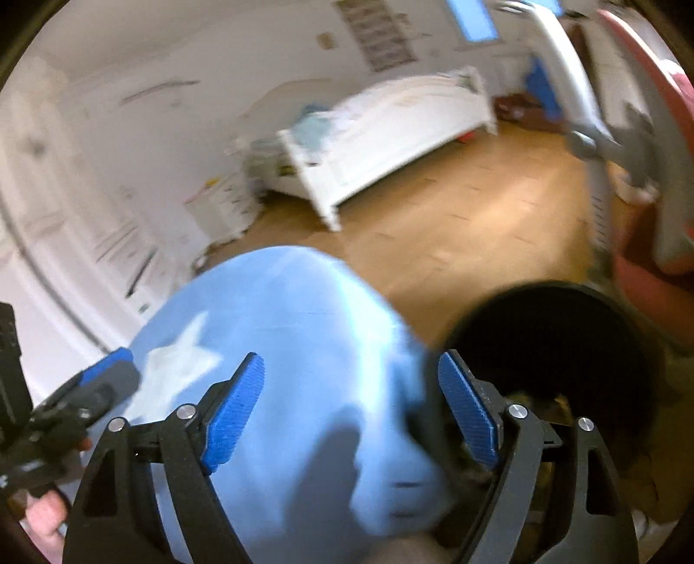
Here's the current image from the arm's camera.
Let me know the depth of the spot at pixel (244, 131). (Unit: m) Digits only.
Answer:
2.72
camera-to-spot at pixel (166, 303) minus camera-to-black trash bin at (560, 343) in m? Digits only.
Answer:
0.16
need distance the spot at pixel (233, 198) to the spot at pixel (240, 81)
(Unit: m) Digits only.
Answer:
1.71
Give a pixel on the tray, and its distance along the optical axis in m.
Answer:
Tray not visible
